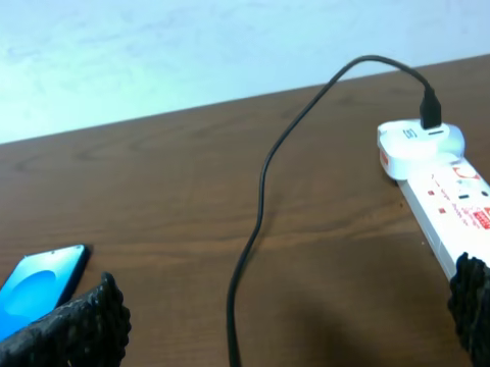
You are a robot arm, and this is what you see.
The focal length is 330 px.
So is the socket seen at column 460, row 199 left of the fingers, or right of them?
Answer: I'd say right.
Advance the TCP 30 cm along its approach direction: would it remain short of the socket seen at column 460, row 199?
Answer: no
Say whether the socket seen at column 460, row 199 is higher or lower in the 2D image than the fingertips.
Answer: The socket seen at column 460, row 199 is higher in the 2D image.
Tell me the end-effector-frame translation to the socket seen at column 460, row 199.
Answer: The gripper should go 14.8 cm to the right, 5.3 cm down and 16.7 cm forward.
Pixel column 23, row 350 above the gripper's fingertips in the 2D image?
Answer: No.
